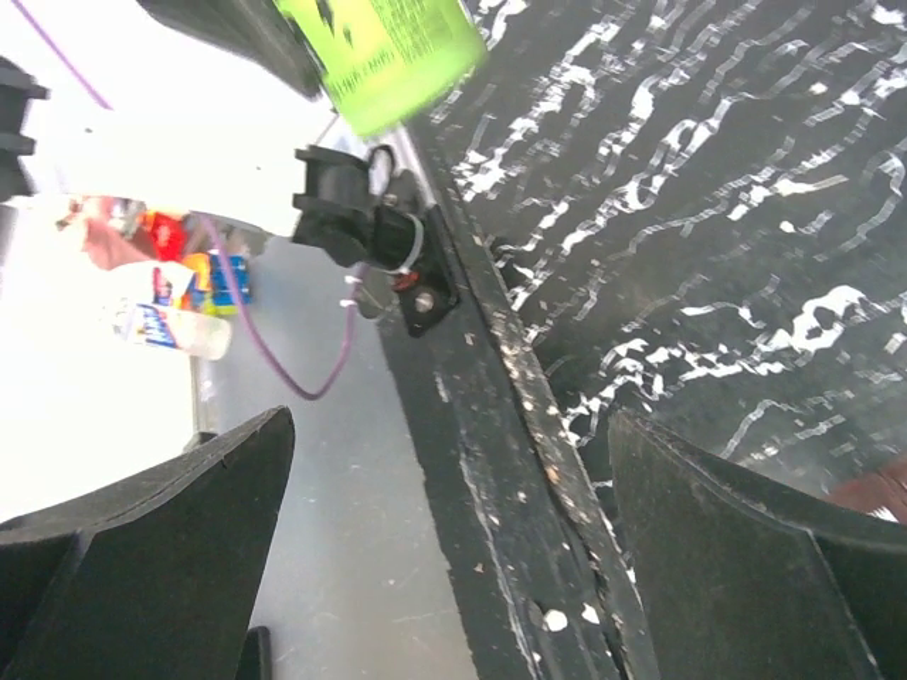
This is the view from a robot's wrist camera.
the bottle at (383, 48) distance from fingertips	0.101 m.
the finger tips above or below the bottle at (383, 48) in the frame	Below.
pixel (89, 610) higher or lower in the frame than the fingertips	Lower.
